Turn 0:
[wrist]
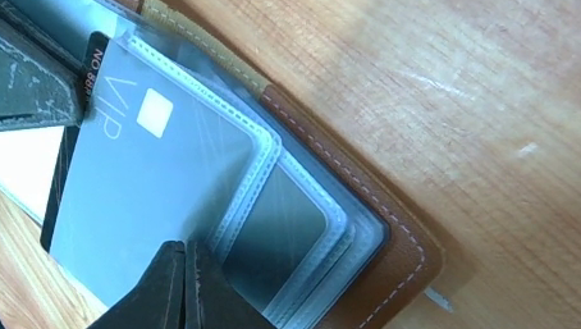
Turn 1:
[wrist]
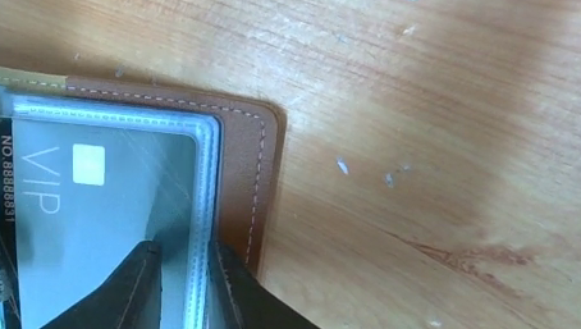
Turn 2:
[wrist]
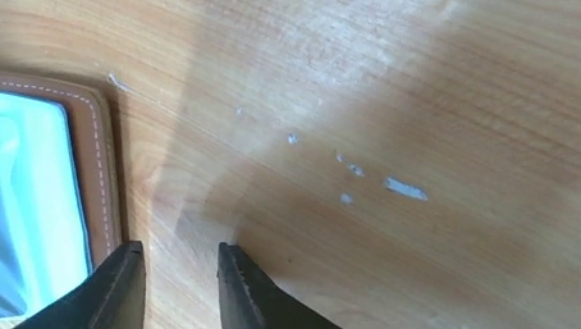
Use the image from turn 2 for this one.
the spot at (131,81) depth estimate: 143 millimeters
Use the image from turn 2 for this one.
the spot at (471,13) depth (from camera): 105 millimeters
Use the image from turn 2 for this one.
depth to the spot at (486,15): 104 millimeters
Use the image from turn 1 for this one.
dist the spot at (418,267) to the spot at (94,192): 85 millimeters
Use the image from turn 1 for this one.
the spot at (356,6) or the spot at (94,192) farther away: the spot at (94,192)
